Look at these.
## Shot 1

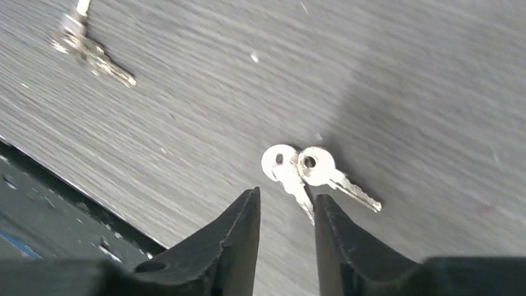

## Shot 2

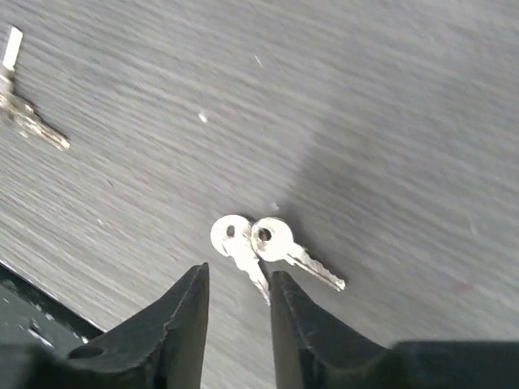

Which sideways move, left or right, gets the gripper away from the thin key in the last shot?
Right.
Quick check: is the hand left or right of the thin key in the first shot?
Right.
